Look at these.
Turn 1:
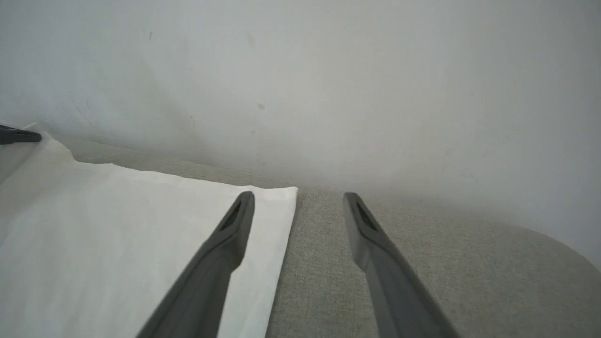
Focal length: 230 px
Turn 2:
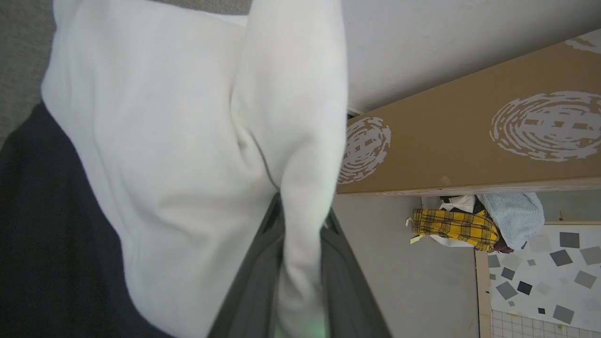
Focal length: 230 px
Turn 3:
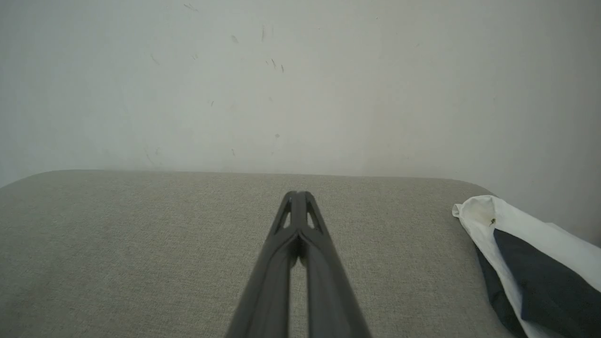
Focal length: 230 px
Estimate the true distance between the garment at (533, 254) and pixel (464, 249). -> about 71 millimetres
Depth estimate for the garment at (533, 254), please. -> about 224 millimetres
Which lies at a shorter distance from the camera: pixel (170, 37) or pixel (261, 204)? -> pixel (261, 204)
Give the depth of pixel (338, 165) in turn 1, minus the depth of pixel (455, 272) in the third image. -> 133 millimetres
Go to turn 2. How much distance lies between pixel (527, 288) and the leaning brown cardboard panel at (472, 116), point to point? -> about 1414 millimetres
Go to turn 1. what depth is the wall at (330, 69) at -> about 285 millimetres
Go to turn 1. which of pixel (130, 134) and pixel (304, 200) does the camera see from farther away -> pixel (130, 134)
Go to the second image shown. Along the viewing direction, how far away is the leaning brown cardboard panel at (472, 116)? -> about 493 millimetres
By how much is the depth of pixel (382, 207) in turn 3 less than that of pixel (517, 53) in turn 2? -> 147 millimetres
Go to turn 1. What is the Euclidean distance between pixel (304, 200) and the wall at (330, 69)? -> about 162 millimetres
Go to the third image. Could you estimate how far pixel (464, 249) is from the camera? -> about 287 millimetres
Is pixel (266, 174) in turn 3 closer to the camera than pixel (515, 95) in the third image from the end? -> no
